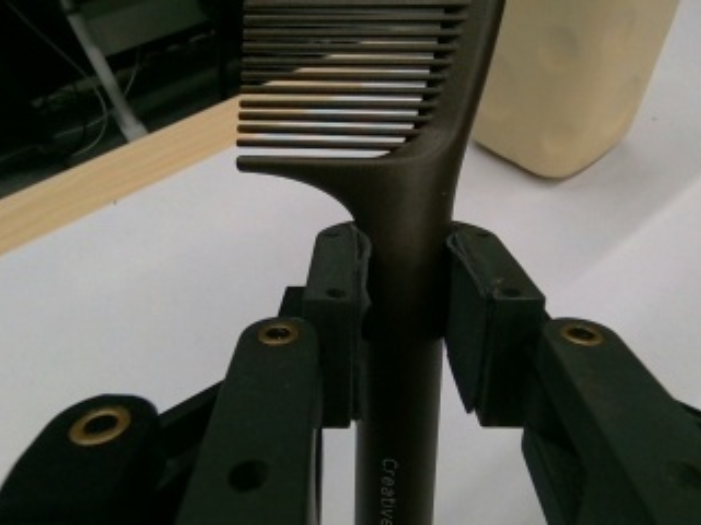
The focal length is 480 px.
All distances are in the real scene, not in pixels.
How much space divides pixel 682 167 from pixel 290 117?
0.903 feet

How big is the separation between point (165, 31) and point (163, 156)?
1.32 metres

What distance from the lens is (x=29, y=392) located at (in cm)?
22.7

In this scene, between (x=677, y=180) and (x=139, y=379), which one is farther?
(x=677, y=180)

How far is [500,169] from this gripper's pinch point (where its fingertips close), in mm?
207

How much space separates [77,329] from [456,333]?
22.3 cm

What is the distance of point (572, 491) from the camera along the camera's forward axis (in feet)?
0.21

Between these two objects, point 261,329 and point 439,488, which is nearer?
point 261,329

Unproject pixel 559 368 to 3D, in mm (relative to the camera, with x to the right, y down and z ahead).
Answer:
(30, 15, 67)

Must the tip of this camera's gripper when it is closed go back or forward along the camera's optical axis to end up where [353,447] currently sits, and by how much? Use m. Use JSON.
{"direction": "forward", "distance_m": 0.081}

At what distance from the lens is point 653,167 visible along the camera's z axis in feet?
0.91

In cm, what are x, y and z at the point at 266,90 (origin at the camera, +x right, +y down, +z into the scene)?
(-1.8, -3.6, 10.1)

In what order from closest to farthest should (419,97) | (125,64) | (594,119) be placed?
1. (419,97)
2. (594,119)
3. (125,64)

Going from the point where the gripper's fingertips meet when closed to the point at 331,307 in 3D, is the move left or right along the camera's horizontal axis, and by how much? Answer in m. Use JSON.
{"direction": "left", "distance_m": 0.018}

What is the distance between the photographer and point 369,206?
97 millimetres

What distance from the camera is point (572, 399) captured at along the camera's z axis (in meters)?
0.06

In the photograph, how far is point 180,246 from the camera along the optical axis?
280mm

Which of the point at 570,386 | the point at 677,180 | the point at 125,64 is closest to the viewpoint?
the point at 570,386

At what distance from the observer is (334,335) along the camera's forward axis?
0.259 ft

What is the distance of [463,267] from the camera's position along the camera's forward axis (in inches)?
3.55

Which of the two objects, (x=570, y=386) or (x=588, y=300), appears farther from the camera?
(x=588, y=300)

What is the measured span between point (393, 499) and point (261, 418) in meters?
0.07

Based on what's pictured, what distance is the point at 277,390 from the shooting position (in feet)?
0.21

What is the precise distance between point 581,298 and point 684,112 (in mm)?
186

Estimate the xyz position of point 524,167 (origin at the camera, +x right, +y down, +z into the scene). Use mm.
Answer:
(104, -57, 280)

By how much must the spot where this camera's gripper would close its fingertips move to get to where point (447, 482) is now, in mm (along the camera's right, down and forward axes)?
(23, 82, 67)

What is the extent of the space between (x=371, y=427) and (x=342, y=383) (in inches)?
1.22
